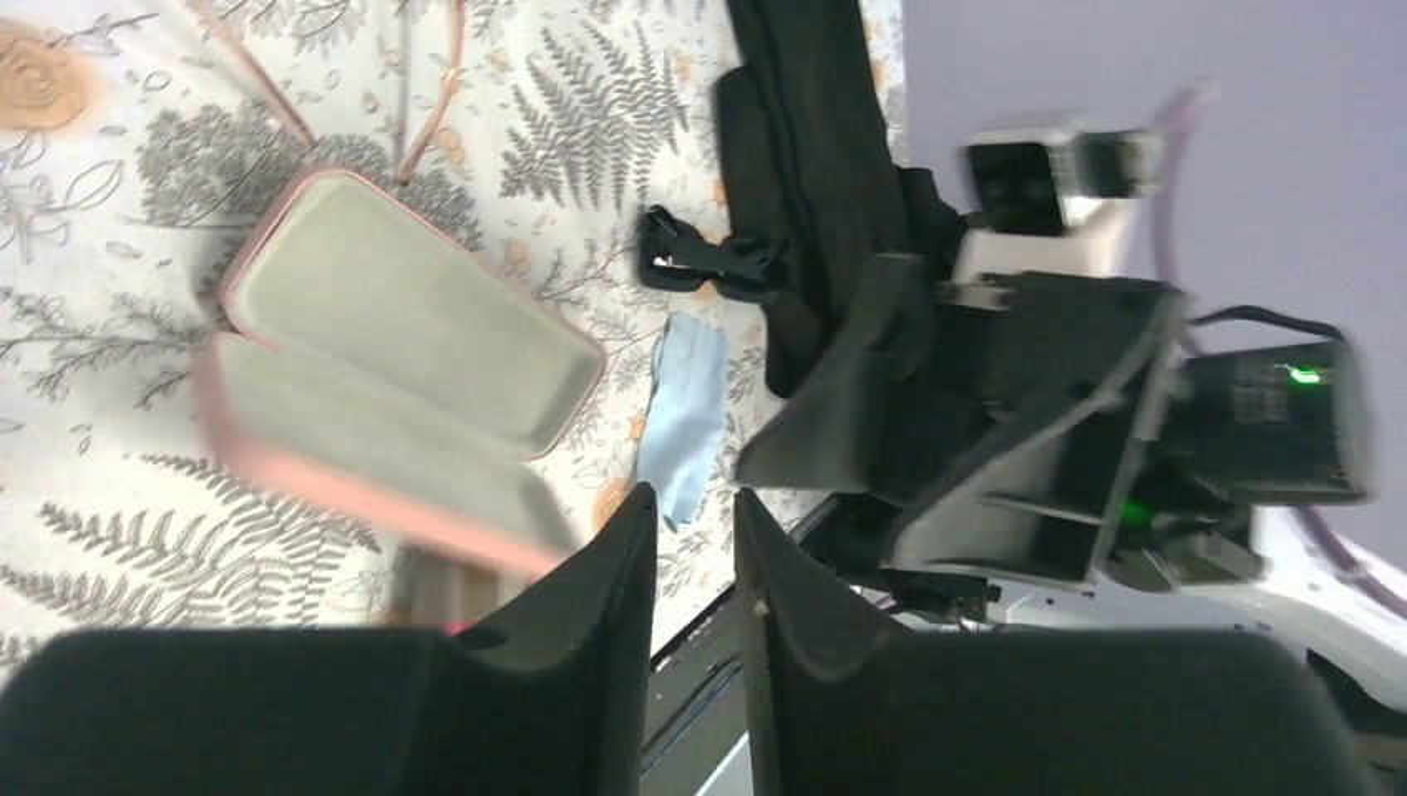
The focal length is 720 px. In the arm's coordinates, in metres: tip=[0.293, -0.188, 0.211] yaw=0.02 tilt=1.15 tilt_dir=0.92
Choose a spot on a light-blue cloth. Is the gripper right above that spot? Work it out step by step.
Light-blue cloth: pixel (681, 440)
Going straight down, the gripper lands at: (270, 430)
Offset right in the picture ≈ 0.247 m
Offset up in the picture ≈ -0.028 m
Picture right, in the arm's axes = (cos(yaw), sin(yaw)) = (cos(0.02), sin(0.02)) = (1.000, 0.020)
Picture up, in the arm's axes = (-sin(yaw), cos(yaw)) = (-0.020, 1.000)
Move = offset right × picture right + offset up × picture up = 0.247 × (1.000, 0.020) + (-0.028) × (-0.020, 1.000) = (0.248, -0.023) m
New position = tip + move = (0.293, -0.188) + (0.248, -0.023) = (0.541, -0.211) m
Distance to move = √(0.248² + (-0.023)²) = 0.249 m
Lined up (within 0.02 m)? 0.249 ≥ 0.02, so no
